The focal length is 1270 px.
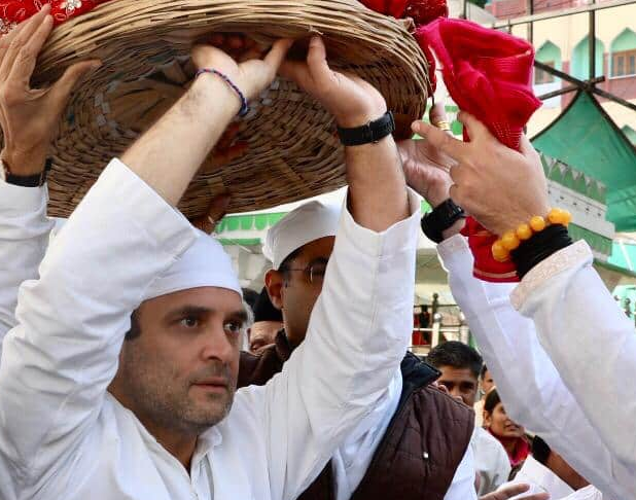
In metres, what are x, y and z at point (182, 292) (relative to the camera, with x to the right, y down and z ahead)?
(-0.29, 0.09, 2.69)

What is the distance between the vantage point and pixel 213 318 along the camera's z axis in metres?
2.71

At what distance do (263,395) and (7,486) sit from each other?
0.65m

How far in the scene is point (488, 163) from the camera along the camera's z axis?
7.47 feet

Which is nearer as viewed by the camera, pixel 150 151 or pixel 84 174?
pixel 150 151

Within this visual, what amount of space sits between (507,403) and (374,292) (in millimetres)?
429

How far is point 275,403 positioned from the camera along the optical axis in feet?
8.91

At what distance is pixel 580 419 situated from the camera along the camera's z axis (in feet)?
8.86

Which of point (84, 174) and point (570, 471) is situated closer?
point (84, 174)

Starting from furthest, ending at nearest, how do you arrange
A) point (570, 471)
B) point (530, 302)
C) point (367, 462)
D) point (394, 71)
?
point (570, 471), point (367, 462), point (394, 71), point (530, 302)

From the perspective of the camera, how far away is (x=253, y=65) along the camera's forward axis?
2.33 m

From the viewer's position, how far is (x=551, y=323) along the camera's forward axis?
2101mm

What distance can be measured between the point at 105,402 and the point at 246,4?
861 mm

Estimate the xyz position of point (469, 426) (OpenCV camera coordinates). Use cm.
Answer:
(38, 45, 320)

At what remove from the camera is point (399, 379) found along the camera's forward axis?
10.6 feet

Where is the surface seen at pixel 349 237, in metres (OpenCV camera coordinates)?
(0.06, -0.03, 2.59)

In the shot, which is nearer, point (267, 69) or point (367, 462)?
point (267, 69)

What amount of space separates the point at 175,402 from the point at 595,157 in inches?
351

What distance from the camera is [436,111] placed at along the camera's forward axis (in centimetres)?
276

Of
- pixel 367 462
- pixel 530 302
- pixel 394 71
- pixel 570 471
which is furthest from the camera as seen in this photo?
pixel 570 471

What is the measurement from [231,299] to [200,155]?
54cm

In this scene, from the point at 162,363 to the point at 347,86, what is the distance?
69 centimetres

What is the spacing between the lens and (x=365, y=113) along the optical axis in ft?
8.07
